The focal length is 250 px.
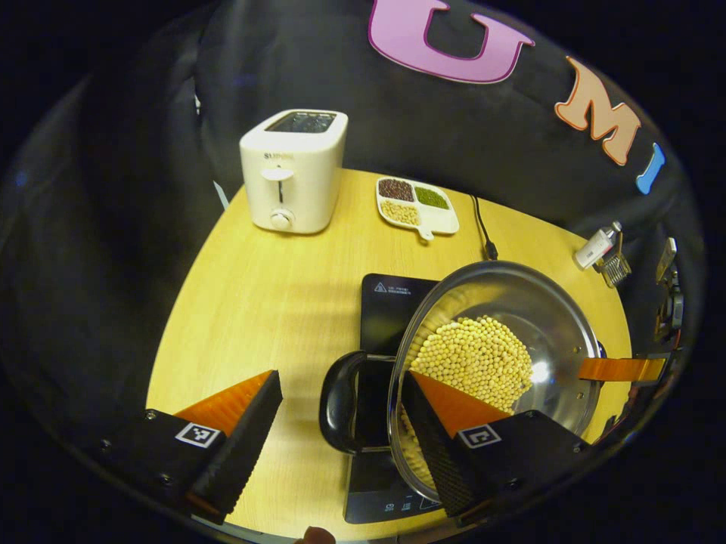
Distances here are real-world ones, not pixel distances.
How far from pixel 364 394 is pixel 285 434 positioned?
99mm

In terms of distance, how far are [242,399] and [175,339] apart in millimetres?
187

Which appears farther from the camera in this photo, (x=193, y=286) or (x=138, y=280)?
(x=138, y=280)

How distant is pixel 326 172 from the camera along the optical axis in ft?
0.875

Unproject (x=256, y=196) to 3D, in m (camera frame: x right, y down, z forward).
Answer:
(-0.133, -0.111, 0.272)

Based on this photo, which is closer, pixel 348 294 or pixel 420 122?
pixel 348 294

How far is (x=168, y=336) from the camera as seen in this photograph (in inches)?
8.03

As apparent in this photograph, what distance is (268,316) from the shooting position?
252 millimetres

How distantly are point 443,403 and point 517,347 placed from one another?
16.7 cm

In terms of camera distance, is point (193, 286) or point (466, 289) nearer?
point (466, 289)

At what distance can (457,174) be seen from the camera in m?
0.470

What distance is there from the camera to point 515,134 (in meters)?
0.350

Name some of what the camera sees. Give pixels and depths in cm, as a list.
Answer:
- black induction cooktop (387, 317): 23.2 cm
- steel pot (501, 363): 19.9 cm
- wooden bench (266, 302): 26.2 cm
- white toaster (293, 172): 25.1 cm

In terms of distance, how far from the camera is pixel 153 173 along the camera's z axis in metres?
0.311

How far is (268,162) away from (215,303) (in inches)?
7.87

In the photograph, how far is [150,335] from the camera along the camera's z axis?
368 millimetres

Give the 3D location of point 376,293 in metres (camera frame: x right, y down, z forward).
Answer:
(0.014, 0.025, 0.247)

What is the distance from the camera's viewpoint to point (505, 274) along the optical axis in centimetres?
20.0
